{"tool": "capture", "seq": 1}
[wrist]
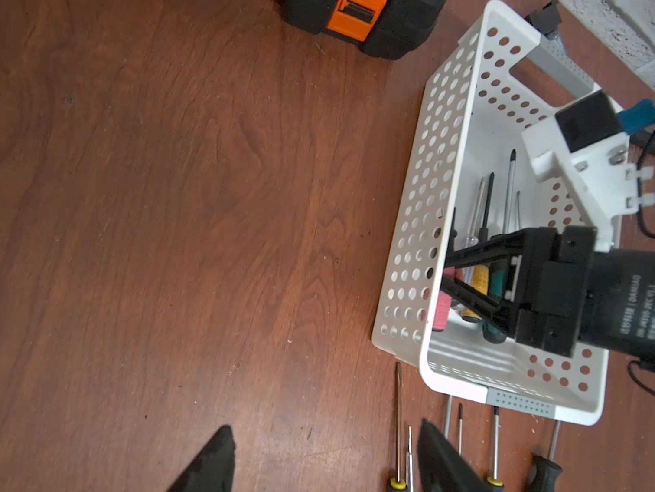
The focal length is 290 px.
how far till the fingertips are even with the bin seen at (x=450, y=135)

19.3cm ahead.

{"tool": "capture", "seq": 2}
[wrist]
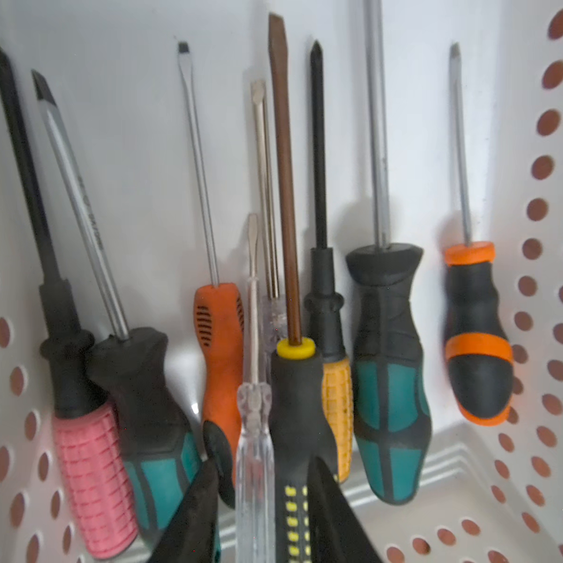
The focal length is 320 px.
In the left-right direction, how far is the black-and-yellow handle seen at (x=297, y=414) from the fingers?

Estimate: 1.2cm to the right.

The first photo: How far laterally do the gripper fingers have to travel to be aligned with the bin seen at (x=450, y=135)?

Maybe 10.1cm to the right.

